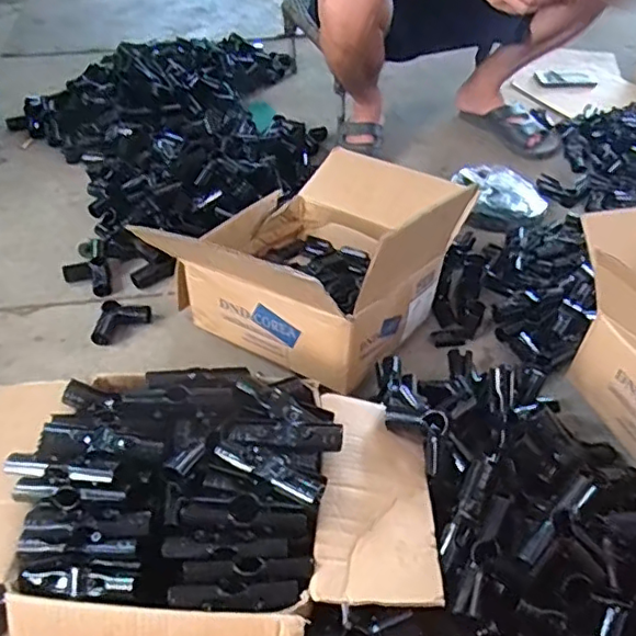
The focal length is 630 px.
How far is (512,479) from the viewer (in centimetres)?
79.3

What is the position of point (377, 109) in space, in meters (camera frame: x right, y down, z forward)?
(0.142, -0.498, 1.511)

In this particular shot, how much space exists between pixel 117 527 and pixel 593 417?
71.4 centimetres

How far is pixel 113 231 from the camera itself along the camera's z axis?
4.050ft

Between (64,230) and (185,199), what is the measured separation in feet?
0.933

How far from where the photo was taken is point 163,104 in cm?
154.7

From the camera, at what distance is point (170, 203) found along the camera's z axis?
49.56 inches

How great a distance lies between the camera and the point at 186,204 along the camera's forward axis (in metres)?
1.243

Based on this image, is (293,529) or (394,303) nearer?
(293,529)

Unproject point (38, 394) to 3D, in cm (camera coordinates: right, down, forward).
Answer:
(-35.7, 9.8, 81.2)

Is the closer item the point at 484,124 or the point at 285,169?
the point at 285,169

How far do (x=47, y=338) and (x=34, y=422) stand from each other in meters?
0.334

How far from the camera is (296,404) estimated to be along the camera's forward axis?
31.09 inches

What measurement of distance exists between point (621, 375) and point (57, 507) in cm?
74.5

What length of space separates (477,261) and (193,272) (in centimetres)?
52.8

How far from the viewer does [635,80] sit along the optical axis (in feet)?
6.046

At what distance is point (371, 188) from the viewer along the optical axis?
1175mm

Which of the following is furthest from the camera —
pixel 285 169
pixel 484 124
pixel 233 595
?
pixel 484 124

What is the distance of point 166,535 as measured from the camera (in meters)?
0.670

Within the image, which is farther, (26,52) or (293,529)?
(26,52)

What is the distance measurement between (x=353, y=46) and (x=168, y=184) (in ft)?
1.475

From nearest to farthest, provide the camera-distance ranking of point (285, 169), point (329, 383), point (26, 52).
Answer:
1. point (329, 383)
2. point (285, 169)
3. point (26, 52)

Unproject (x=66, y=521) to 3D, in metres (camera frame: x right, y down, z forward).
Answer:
(-0.261, 0.211, 0.657)
